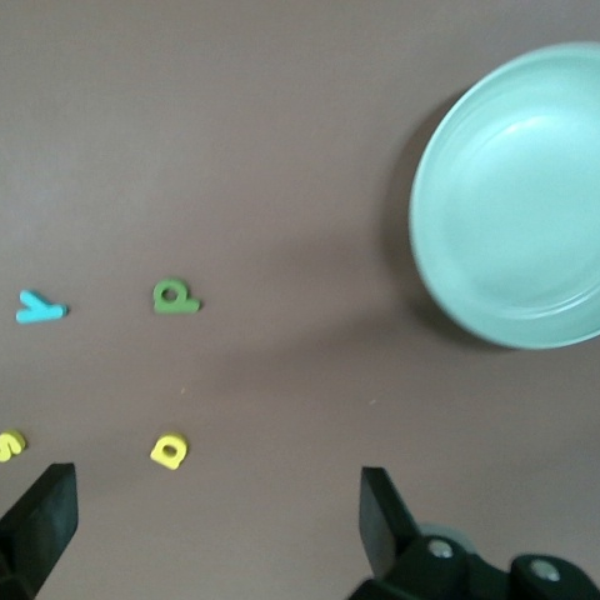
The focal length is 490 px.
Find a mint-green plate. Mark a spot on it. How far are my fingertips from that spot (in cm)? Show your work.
Where the fingertips would meet: at (222, 478), depth ≈ 16.4 cm
Mint-green plate: at (530, 211), depth ≈ 34.3 cm
Ahead = object depth - fingertip depth = 34.3 - 16.4 = 17.9 cm
Right of the fingertips ≈ 20.8 cm
Down from the fingertips ≈ -12.4 cm
Total distance = √(ahead² + right² + down²) = √(17.9² + 20.8² + (-12.4)²) = 30.1 cm
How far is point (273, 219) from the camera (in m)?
0.346
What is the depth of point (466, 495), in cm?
39.4
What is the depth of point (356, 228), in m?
0.348
